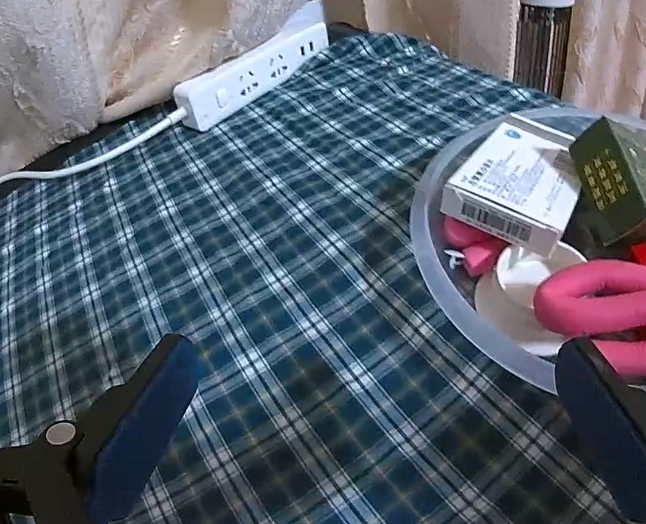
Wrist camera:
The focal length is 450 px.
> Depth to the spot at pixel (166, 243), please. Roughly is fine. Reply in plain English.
The spot at pixel (166, 243) is at a depth of 30 cm.
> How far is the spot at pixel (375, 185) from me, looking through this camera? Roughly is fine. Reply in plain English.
In this image, the depth of the spot at pixel (375, 185) is roughly 30 cm.
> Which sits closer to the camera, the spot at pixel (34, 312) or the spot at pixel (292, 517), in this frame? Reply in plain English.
Measured from the camera, the closer of the spot at pixel (34, 312) and the spot at pixel (292, 517) is the spot at pixel (292, 517).
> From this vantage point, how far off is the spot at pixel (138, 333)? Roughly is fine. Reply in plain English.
The spot at pixel (138, 333) appears at a camera distance of 25 cm.
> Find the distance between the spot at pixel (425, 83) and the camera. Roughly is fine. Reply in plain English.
The distance from the camera to the spot at pixel (425, 83) is 39 cm.
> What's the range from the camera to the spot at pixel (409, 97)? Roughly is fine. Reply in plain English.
The camera is separated from the spot at pixel (409, 97) by 38 cm.
